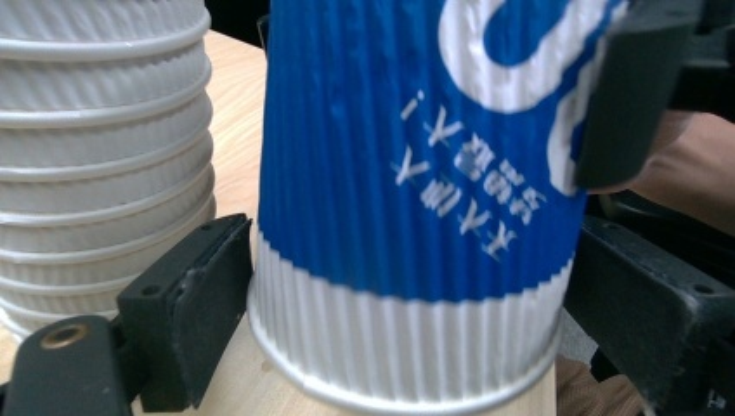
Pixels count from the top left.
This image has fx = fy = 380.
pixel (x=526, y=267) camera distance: 63 mm
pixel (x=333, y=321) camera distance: 69 mm
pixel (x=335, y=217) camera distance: 61 mm
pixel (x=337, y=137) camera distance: 57 mm
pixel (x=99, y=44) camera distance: 80 mm
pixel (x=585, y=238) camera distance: 77 mm
